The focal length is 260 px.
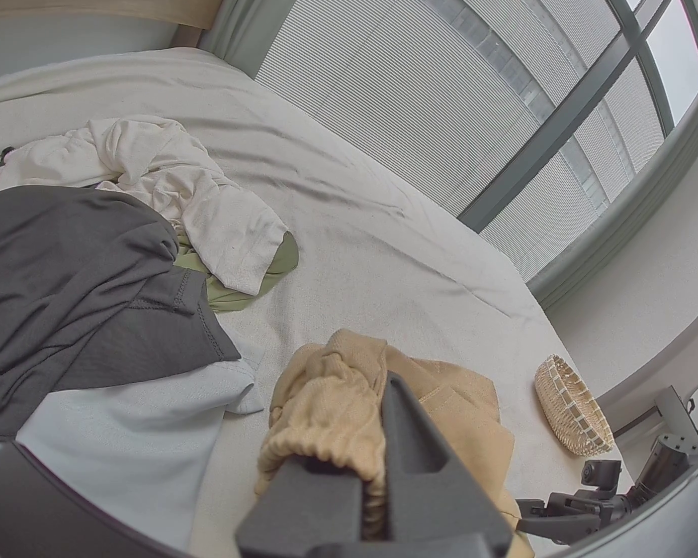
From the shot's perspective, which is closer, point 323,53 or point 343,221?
point 343,221

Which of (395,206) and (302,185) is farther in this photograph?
(395,206)

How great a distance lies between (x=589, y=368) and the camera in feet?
4.360

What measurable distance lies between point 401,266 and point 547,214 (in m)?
1.374

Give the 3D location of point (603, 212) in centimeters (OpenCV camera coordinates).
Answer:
(167.2, -37.6, 121.5)

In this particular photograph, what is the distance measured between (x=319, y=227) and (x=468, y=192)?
1211mm

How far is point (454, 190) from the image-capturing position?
1311 millimetres

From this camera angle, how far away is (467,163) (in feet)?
3.966

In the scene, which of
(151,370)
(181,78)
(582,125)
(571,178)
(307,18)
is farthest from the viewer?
(571,178)

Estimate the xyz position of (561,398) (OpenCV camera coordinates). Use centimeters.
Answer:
(40.6, 25.0, 39.9)

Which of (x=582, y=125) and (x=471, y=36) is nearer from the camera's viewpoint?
(x=471, y=36)

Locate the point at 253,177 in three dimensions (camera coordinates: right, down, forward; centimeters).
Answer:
(-16.5, -16.8, 40.5)

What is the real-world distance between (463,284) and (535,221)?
110.3cm

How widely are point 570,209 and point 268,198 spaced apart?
1757 millimetres

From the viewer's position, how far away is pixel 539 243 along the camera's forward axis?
142.3cm

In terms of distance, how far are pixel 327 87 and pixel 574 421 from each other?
53.58 inches

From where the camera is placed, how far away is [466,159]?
1.190 metres

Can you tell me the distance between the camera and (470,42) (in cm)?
79.1

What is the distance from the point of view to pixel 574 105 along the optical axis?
873 millimetres

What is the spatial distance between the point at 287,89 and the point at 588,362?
2.419 m

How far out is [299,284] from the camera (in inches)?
13.03

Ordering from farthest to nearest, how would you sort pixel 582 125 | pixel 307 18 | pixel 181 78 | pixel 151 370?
pixel 582 125 > pixel 307 18 > pixel 181 78 > pixel 151 370

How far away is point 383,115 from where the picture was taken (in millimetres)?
1036
